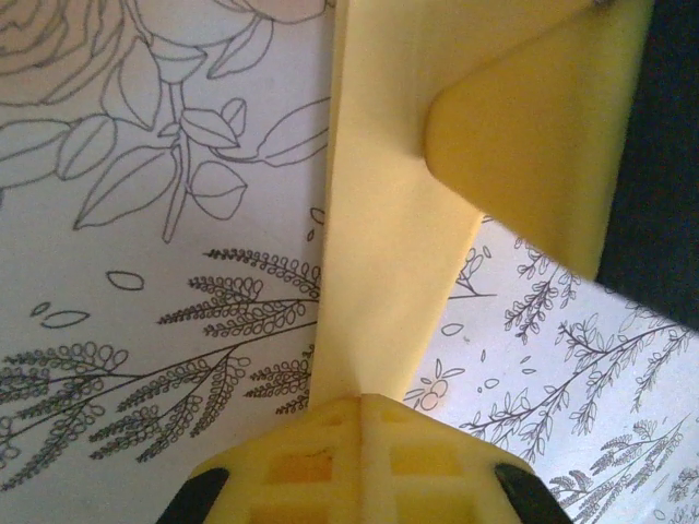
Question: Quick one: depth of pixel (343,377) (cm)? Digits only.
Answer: 9.0

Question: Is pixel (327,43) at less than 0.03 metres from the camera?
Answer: No.

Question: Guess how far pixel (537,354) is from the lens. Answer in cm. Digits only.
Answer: 12.0

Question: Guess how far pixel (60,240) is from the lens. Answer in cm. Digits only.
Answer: 6.3

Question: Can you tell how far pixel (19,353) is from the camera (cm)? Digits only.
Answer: 6.3

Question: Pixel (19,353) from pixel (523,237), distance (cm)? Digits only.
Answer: 7.7

